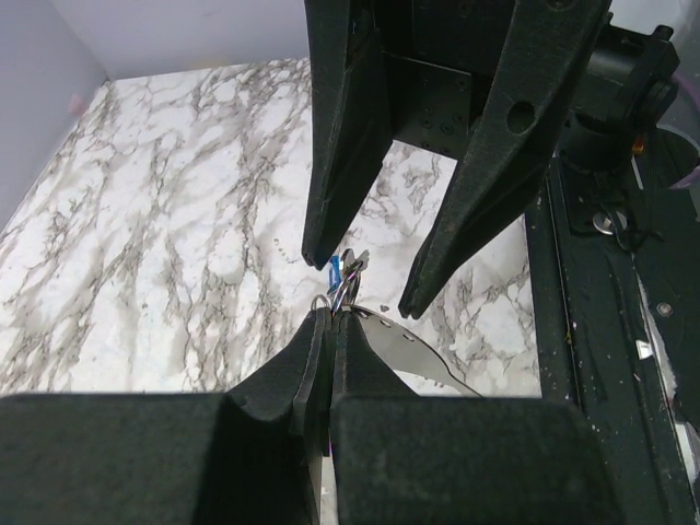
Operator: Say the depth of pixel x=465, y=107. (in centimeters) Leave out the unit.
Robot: 17
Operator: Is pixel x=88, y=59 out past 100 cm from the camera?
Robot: Nope
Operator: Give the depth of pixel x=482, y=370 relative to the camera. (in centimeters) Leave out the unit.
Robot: 37
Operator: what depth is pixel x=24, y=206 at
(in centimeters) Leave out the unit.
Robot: 63
